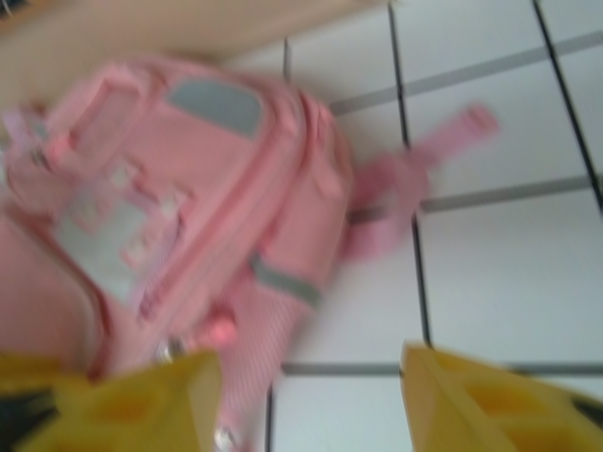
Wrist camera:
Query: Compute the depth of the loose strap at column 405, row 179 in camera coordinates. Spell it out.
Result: twenty-five centimetres
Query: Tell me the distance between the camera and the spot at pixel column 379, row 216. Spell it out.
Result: twenty-five centimetres
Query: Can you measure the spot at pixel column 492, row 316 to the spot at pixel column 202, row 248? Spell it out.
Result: seventeen centimetres
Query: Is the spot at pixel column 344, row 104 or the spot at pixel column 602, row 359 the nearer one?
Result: the spot at pixel column 602, row 359
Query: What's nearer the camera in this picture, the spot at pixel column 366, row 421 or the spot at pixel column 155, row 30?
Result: the spot at pixel column 366, row 421
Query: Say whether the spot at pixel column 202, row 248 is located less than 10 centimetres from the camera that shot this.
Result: no
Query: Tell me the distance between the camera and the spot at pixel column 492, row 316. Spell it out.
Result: twenty-one centimetres
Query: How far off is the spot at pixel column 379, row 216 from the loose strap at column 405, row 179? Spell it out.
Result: three centimetres
